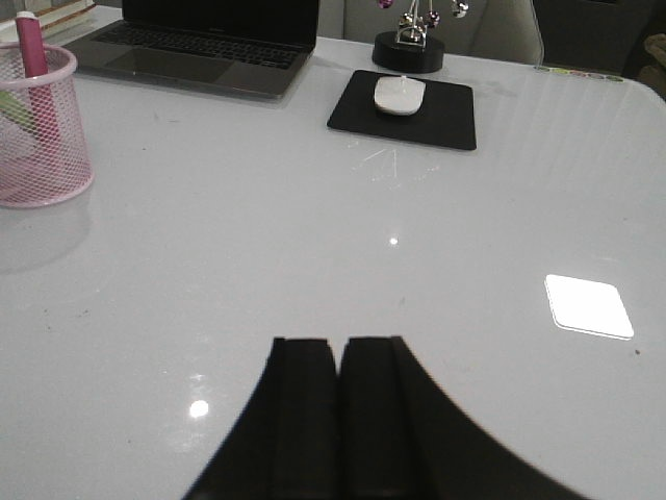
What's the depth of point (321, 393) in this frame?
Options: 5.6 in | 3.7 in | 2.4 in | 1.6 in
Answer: 3.7 in
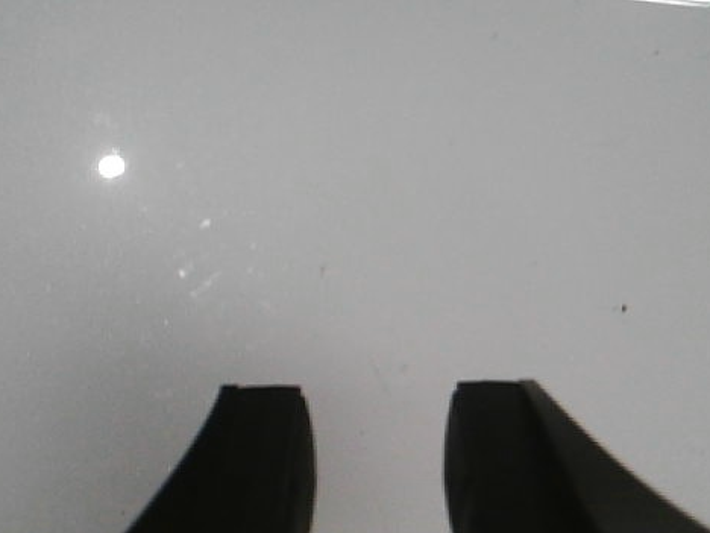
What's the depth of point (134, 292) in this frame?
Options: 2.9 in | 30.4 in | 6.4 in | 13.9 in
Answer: 13.9 in
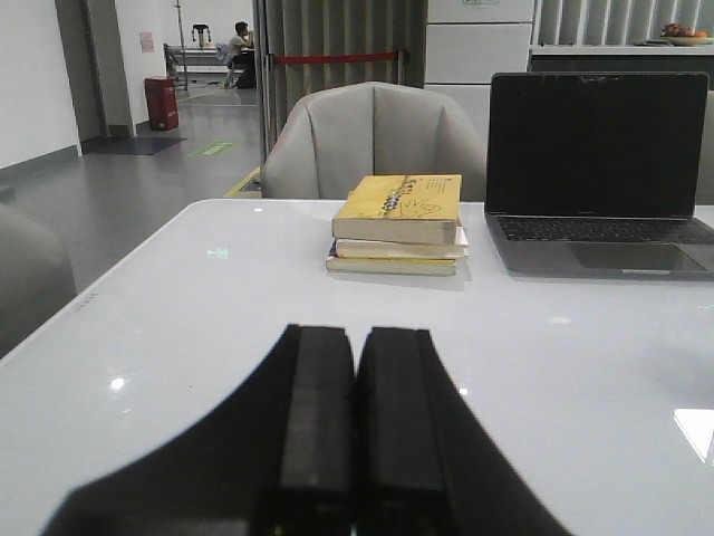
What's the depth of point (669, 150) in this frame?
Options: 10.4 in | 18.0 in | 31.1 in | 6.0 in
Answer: 31.1 in
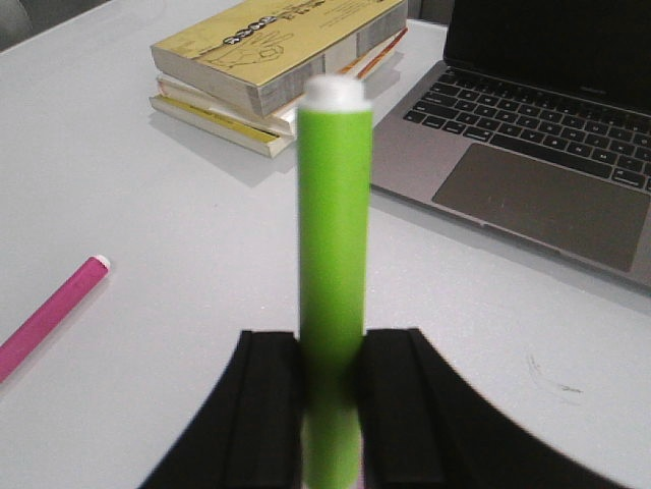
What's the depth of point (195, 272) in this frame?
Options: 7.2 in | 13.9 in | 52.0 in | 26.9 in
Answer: 13.9 in
